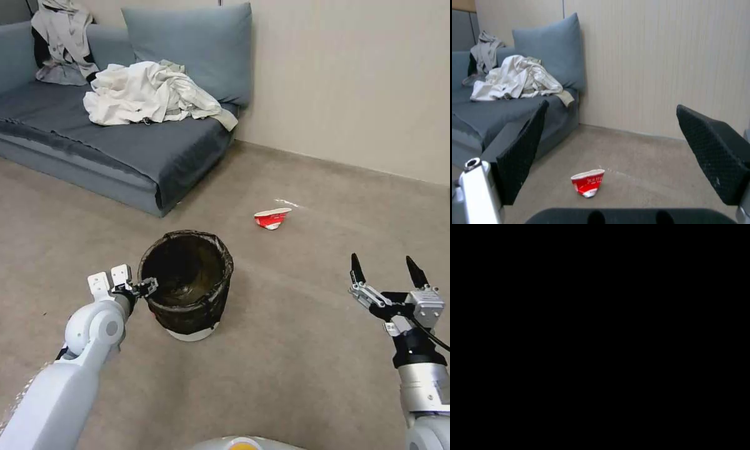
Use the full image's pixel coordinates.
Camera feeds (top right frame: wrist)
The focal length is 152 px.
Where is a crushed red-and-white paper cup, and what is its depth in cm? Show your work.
Position in the image: (588, 184)
Opposite edges: (574, 188), (602, 180)
Apparent size = √((602 − 574)² + (188 − 180)²) = 29 px
Actual size ≈ 13.1 cm
Depth = focal length × actual size ÷ apparent size = 152 × 13.1 ÷ 29 = 68.7 cm
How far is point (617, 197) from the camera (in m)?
0.68
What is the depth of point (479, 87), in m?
0.99
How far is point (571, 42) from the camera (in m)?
1.11
